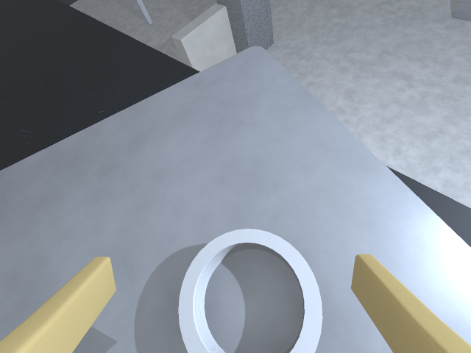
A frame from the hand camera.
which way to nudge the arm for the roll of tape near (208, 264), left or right Left.
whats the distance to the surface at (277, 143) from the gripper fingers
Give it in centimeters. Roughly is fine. 17 cm.
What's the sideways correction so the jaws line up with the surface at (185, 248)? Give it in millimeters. Left: 45 mm.
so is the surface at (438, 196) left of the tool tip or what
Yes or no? No.
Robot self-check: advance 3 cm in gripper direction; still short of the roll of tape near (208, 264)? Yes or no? Yes.
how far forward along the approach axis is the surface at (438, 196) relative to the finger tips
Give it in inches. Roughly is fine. 4 in.
